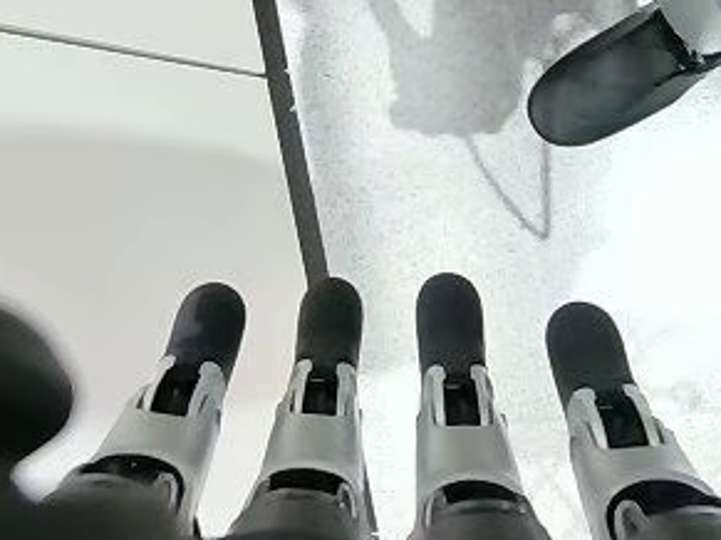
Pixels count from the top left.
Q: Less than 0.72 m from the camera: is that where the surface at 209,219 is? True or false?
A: true
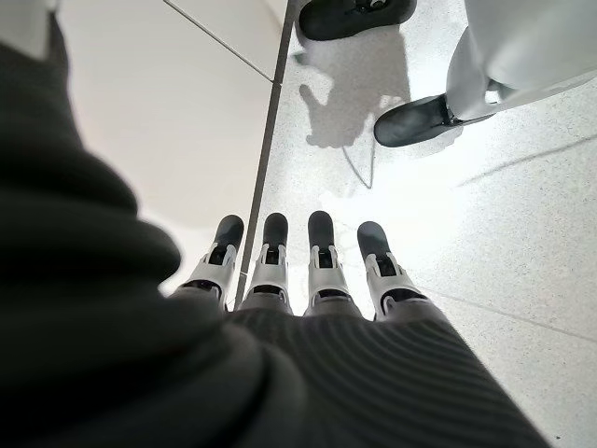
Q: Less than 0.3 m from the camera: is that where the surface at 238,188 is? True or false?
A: false
